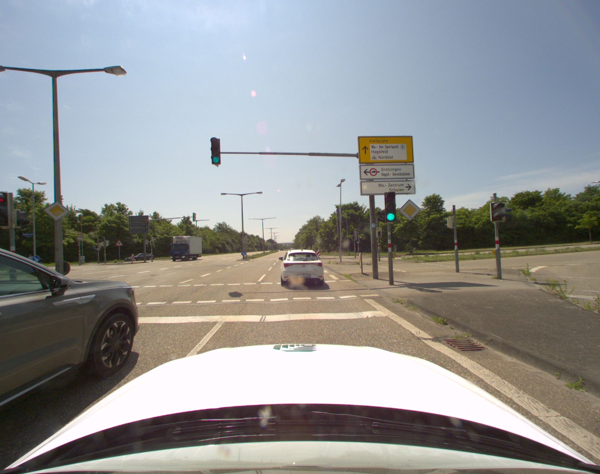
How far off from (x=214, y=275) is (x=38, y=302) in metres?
13.1

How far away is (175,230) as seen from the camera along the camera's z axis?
62344 millimetres

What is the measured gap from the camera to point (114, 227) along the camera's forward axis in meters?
46.5

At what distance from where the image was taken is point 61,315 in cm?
245

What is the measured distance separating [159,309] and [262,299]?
274 centimetres

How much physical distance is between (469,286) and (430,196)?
159 feet

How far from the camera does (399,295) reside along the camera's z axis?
25.5 feet

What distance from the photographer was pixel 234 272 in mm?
16481

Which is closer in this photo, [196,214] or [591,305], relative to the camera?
[591,305]

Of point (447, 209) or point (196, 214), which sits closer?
point (196, 214)

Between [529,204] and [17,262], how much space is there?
78366 mm

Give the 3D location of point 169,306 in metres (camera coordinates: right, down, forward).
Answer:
(-3.51, 1.84, 6.78)

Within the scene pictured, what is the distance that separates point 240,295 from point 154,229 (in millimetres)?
58347

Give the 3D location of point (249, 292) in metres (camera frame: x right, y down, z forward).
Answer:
(-1.73, 1.89, 8.81)

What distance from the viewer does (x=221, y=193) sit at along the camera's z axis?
35201mm

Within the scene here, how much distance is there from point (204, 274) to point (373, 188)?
35.6 feet

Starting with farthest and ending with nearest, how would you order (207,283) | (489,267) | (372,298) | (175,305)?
(489,267)
(207,283)
(372,298)
(175,305)

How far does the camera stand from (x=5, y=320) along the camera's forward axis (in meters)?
1.92

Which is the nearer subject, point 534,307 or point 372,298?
point 534,307

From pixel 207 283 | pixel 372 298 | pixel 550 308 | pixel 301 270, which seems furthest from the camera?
pixel 207 283

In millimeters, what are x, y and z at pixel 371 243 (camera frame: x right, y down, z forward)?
(15557, 1510, 58149)

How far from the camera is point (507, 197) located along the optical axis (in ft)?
182

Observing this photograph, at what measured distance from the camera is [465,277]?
1151 cm
